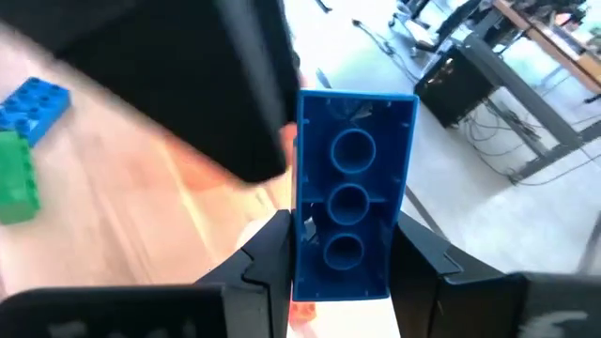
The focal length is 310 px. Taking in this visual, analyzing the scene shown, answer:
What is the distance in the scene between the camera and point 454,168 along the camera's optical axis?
7.615 feet

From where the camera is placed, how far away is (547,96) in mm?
2822

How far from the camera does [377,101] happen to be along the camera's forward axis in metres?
0.083

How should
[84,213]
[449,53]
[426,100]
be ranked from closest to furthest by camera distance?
[84,213] < [449,53] < [426,100]

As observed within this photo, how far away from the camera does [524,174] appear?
265.1 cm

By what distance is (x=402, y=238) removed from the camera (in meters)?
0.082

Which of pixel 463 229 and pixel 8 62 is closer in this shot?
pixel 8 62

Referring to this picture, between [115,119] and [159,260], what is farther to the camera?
[115,119]

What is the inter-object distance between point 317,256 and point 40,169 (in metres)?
0.285

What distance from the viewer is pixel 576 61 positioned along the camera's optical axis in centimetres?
242.0

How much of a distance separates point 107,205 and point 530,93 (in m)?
2.964

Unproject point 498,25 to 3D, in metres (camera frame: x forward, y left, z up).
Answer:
(2.802, -1.777, 1.340)

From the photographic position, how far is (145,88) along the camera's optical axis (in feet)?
0.173

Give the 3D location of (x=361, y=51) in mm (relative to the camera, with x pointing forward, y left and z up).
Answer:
(2777, -496, 1086)

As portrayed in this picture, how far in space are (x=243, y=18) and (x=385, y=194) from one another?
0.061 meters

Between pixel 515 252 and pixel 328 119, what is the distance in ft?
8.099

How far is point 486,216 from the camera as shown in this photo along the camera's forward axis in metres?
2.132

